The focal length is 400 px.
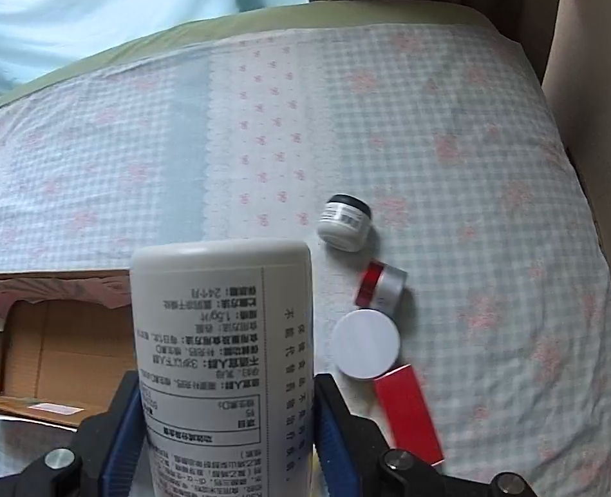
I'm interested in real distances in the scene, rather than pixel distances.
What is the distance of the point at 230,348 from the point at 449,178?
1.490 ft

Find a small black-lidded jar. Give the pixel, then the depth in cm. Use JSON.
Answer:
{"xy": [345, 224], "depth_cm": 41.8}

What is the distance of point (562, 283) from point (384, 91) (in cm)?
35.0

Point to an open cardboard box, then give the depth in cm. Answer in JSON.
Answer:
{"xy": [58, 351], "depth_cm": 44.8}

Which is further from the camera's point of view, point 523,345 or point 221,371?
point 523,345

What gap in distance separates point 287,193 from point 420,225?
168 millimetres

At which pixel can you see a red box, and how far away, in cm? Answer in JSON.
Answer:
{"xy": [408, 412], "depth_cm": 34.9}

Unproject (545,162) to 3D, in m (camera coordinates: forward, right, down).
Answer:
(0.473, 0.344, -0.125)

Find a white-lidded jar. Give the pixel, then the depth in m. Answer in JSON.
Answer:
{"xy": [366, 344], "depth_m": 0.378}

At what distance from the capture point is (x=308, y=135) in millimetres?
524

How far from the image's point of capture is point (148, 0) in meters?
0.775

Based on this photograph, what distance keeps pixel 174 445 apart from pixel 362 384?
1.137 feet

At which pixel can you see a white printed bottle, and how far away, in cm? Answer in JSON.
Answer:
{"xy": [225, 396], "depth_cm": 8.0}

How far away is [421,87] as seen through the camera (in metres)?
0.530

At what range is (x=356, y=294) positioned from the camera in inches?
15.81

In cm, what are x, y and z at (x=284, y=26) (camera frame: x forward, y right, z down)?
(61.6, -1.9, -39.0)

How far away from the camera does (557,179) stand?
0.465 meters

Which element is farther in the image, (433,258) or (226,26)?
(226,26)

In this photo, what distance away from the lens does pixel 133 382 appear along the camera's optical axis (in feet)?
0.310

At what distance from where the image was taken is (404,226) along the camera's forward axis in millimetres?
459

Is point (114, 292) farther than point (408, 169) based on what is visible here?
No

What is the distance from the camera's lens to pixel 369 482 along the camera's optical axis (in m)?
0.069
